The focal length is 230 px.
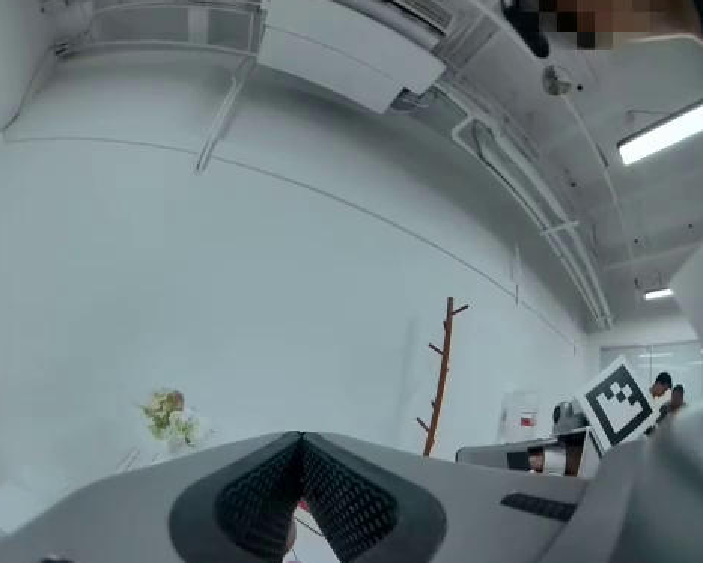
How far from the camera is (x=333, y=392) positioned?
930 millimetres

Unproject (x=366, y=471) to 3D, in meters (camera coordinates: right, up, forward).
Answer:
(0.008, -0.064, 0.062)

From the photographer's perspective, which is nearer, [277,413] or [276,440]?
[276,440]

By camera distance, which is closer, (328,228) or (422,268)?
(328,228)

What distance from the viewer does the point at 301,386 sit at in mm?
869

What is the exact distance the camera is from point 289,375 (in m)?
0.86

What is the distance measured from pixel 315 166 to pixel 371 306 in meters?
0.84

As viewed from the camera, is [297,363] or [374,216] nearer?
[297,363]

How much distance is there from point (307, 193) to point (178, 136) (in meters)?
0.77

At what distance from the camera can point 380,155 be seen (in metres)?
1.54

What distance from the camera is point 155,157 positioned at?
811 millimetres

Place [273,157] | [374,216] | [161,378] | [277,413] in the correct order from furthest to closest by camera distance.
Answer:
[374,216], [273,157], [277,413], [161,378]

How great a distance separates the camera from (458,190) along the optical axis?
6.288 feet

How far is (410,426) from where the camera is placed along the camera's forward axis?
42.60 inches

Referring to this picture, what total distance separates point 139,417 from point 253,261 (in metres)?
0.81

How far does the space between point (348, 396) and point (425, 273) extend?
860 millimetres

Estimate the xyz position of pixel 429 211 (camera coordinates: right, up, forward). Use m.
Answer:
(0.555, 0.496, 1.607)

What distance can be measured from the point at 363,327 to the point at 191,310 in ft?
2.54

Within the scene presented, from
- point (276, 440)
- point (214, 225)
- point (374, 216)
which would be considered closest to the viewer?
point (276, 440)

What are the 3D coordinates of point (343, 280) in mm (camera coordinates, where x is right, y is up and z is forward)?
(-36, 5, 1108)

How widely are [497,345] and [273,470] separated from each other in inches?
79.39

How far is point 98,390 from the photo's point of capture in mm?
458

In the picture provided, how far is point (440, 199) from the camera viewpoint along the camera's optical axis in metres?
1.73
